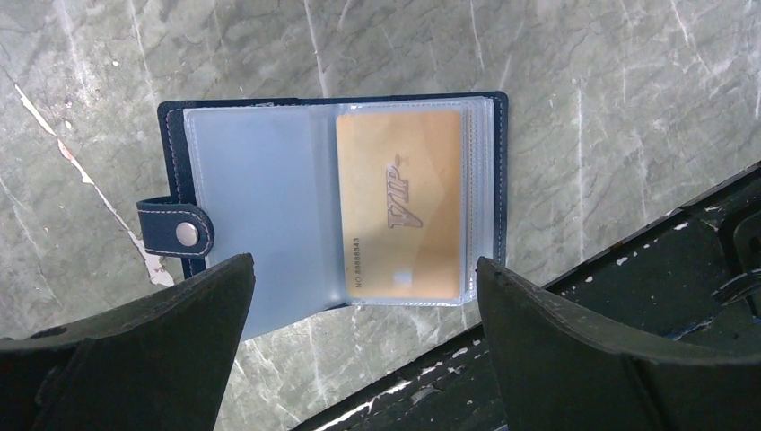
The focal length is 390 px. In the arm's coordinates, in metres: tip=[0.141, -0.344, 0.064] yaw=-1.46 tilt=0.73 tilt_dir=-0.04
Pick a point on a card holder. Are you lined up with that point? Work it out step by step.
Card holder: at (347, 188)
Going straight down, the gripper lands at: (357, 243)
Offset right in the picture ≈ -0.004 m
Offset up in the picture ≈ 0.026 m
Picture right, in the arm's axes = (cos(yaw), sin(yaw)) = (cos(-1.46), sin(-1.46)) = (0.111, -0.994)
Picture up, in the arm's axes = (-sin(yaw), cos(yaw)) = (0.994, 0.111)
Move = offset right · picture right + offset up · picture up = -0.004 · (0.111, -0.994) + 0.026 · (0.994, 0.111) = (0.025, 0.007) m
New position = tip + move = (0.141, -0.344) + (0.025, 0.007) = (0.166, -0.337) m
Distance to move = √(0.025² + 0.007²) = 0.026 m
Lined up (within 0.02 m)? 0.026 ≥ 0.02, so no
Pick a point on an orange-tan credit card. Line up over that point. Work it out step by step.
Orange-tan credit card: at (400, 147)
Going straight down, the gripper lands at: (357, 243)
Offset right in the picture ≈ 0.019 m
Offset up in the picture ≈ 0.043 m
Picture right, in the arm's axes = (cos(yaw), sin(yaw)) = (cos(-1.46), sin(-1.46)) = (0.111, -0.994)
Picture up, in the arm's axes = (-sin(yaw), cos(yaw)) = (0.994, 0.111)
Move = offset right · picture right + offset up · picture up = 0.019 · (0.111, -0.994) + 0.043 · (0.994, 0.111) = (0.045, -0.014) m
New position = tip + move = (0.141, -0.344) + (0.045, -0.014) = (0.186, -0.358) m
Distance to move = √(0.045² + (-0.014)²) = 0.047 m
Lined up before moving (within 0.02 m)? 0.047 ≥ 0.02, so no
